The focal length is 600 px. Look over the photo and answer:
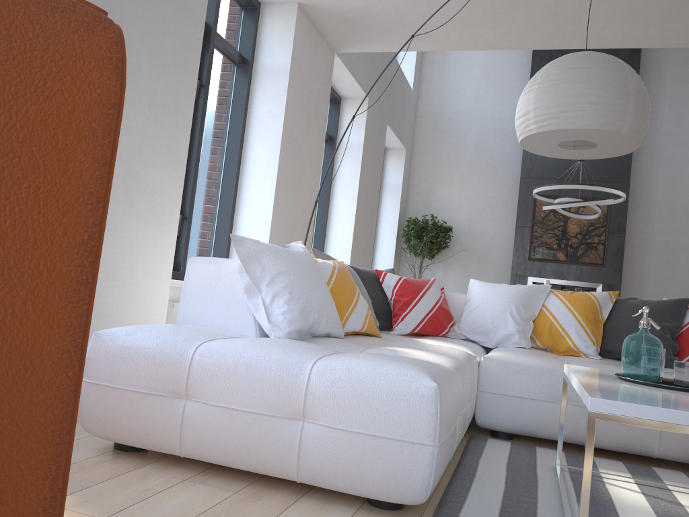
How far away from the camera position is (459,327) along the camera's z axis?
12.1 feet

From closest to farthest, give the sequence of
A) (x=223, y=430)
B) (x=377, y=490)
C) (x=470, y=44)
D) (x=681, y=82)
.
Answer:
(x=377, y=490) → (x=223, y=430) → (x=470, y=44) → (x=681, y=82)

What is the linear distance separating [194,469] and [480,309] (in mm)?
2187

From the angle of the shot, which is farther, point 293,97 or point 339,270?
point 293,97

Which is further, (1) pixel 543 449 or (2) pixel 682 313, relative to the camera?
(2) pixel 682 313

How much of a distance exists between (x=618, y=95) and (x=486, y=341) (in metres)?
1.62

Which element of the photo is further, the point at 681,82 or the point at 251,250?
the point at 681,82

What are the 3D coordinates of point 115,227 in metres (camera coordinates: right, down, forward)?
(-1.17, -0.16, 3.06)

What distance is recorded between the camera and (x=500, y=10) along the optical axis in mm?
4717

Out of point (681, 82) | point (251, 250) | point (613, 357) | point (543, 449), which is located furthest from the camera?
point (681, 82)

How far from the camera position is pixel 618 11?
178 inches

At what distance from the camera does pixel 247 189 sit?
493cm

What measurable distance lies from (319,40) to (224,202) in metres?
1.82

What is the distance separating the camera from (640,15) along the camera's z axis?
4546 millimetres

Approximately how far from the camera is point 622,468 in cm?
260

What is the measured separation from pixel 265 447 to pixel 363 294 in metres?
1.58

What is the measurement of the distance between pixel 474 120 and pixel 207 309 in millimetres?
7858

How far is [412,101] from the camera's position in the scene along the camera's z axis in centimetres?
949

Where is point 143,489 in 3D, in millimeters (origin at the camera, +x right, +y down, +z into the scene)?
(-585, 673, 1737)

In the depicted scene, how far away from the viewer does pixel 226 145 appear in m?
4.97

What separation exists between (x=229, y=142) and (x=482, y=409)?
311 centimetres

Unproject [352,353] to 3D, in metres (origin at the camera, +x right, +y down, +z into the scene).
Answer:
(0.03, 0.33, 2.04)

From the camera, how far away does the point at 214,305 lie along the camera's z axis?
2.52 m
